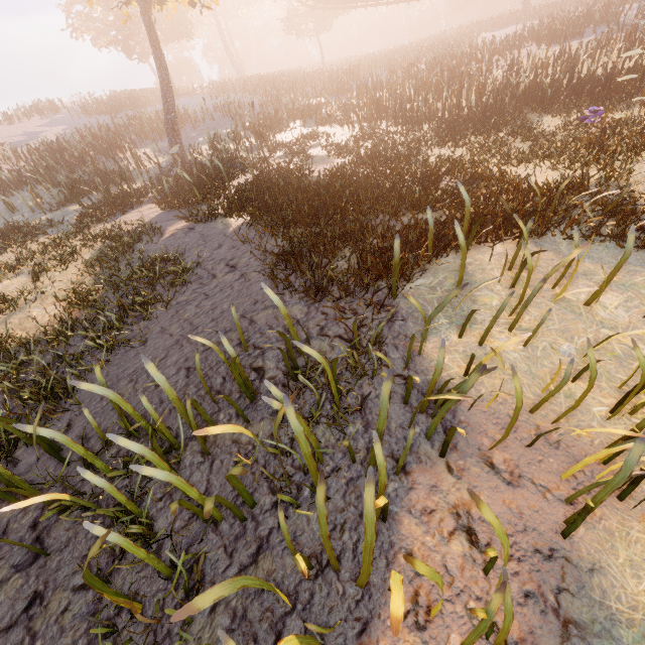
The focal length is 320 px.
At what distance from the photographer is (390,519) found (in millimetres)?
2582

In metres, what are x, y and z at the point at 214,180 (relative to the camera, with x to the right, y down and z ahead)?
(-4.07, -5.32, 12.12)

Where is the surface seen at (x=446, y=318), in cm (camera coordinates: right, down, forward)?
(171, -5, 442)

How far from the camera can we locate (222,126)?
806 inches

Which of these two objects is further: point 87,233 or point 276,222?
point 87,233

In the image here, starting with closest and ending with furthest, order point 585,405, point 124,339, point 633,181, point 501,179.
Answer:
point 585,405
point 124,339
point 633,181
point 501,179

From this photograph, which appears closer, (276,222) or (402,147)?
(276,222)

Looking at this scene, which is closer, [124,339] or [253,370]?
[253,370]

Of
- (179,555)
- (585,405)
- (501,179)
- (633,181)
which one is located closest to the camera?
(179,555)

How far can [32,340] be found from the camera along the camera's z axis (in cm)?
592

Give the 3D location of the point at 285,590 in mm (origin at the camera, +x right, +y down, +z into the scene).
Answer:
(-262, 1907, 2299)

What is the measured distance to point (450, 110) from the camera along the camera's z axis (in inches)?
521

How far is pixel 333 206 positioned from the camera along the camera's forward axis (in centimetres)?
803

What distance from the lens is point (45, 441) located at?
3668 mm

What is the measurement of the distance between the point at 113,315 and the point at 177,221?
523 cm

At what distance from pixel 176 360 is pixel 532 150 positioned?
11.0 metres

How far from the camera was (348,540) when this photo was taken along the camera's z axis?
8.14 feet

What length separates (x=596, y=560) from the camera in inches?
96.3

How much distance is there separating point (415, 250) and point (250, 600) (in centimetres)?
530

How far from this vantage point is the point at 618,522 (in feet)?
8.81

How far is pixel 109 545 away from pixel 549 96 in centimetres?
1787

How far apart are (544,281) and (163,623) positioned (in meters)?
5.14

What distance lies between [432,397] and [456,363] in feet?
4.60
